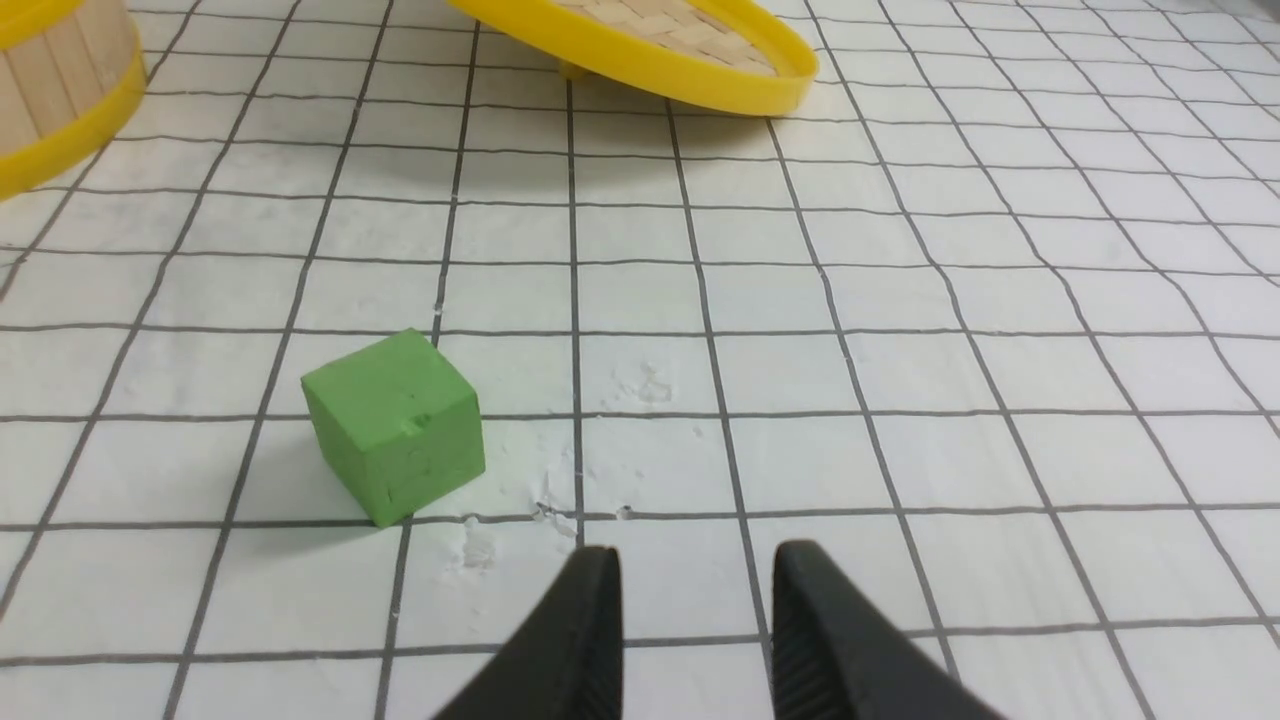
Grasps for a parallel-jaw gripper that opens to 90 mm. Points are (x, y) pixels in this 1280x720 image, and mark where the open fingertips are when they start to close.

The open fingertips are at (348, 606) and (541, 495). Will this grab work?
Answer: No

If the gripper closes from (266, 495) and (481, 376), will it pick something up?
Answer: Yes

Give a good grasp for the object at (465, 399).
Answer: [[306, 501], [485, 407]]

